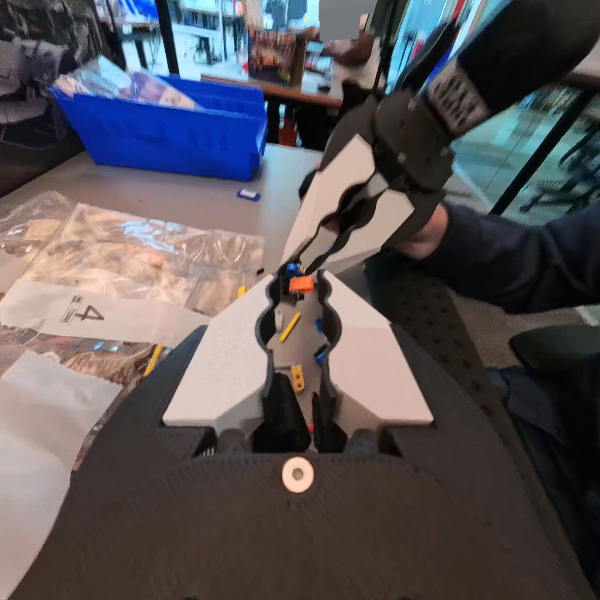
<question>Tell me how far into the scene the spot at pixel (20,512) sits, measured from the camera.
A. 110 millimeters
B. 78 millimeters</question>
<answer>B.</answer>
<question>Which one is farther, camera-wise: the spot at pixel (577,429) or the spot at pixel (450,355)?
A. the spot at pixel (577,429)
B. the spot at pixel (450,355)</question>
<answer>A.</answer>
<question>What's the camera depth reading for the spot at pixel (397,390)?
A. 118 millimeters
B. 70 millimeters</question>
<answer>B.</answer>
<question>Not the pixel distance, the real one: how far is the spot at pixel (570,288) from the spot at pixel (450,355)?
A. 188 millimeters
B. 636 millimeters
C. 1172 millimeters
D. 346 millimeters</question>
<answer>A.</answer>
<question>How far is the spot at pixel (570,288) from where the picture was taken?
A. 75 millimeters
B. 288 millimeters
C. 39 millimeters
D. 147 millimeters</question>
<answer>B.</answer>
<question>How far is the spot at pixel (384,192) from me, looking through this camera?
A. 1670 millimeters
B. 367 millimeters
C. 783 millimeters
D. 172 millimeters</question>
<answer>D.</answer>
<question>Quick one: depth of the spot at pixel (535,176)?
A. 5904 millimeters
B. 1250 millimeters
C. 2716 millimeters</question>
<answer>C.</answer>
